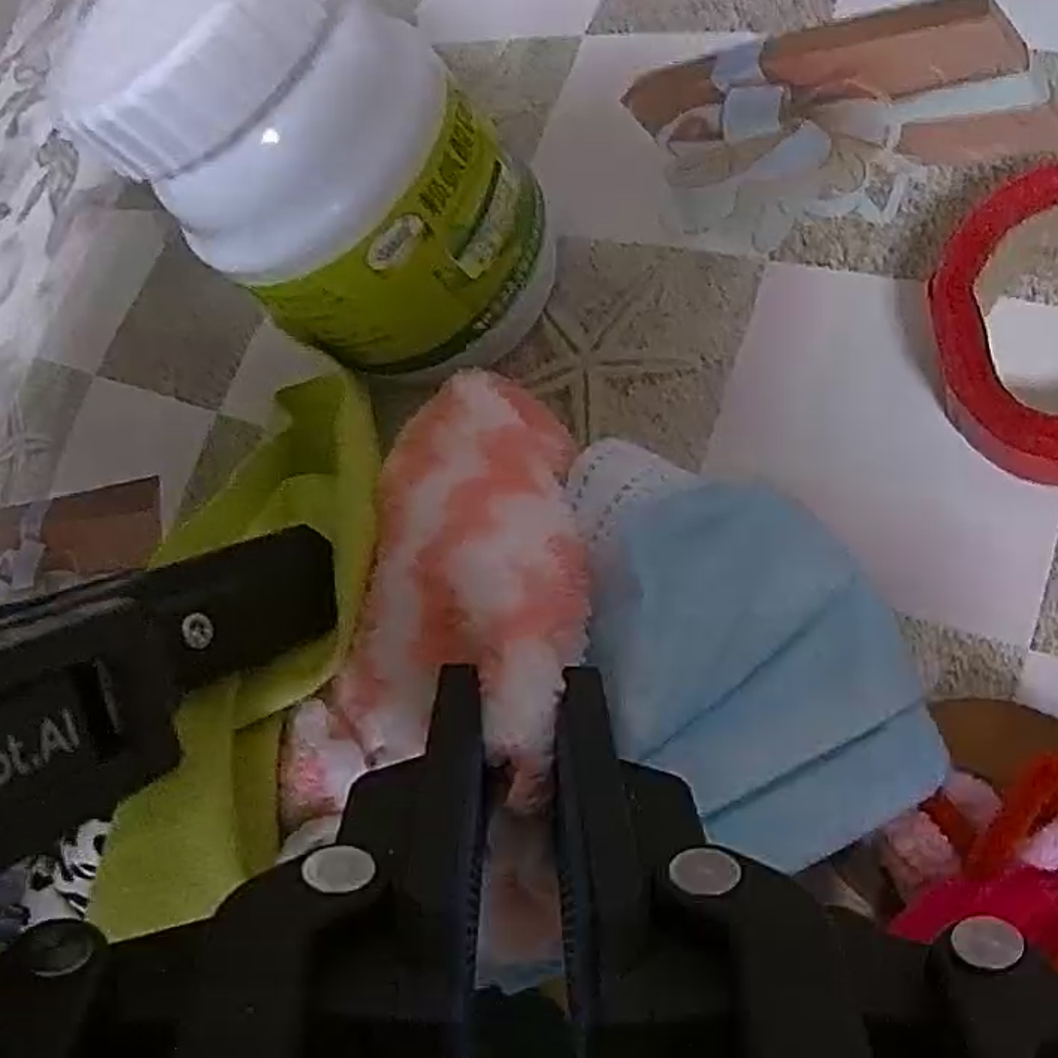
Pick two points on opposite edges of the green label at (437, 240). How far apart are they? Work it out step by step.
Actual span ≈ 5.2 cm
Opposite edges: (329, 352), (515, 162)
Apparent span = sqrt((515 - 329)^2 + (352 - 162)^2) = 266 px
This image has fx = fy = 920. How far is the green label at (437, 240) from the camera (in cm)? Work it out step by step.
Depth = focal length * actual span / apparent span = 920 * 5.2 / 266 = 18.0 cm
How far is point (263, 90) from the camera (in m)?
0.127
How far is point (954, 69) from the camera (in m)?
0.168
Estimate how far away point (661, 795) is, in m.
0.091
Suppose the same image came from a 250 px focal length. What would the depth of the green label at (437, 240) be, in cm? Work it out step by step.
Depth = focal length * actual span / apparent span = 250 * 5.2 / 266 = 4.9 cm
